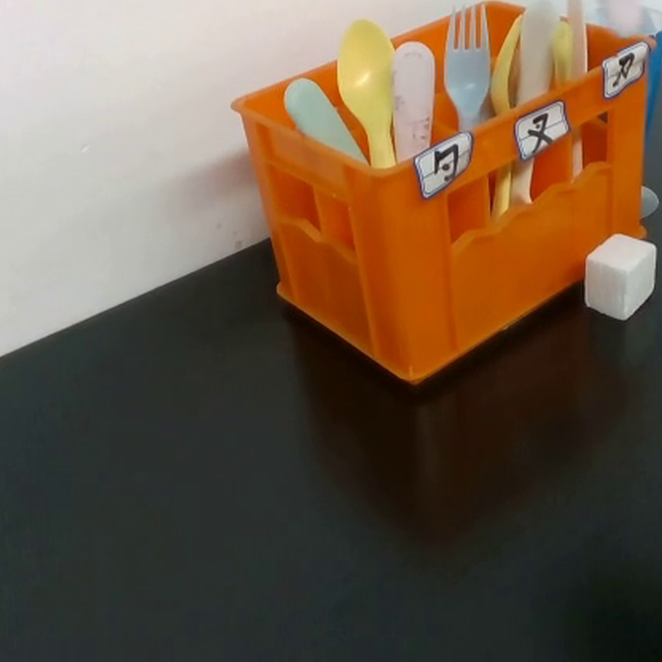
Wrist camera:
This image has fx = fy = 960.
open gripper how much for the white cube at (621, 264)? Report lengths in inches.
That'd be about 1.5 inches.
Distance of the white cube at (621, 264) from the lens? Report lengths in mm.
That's 537 millimetres.
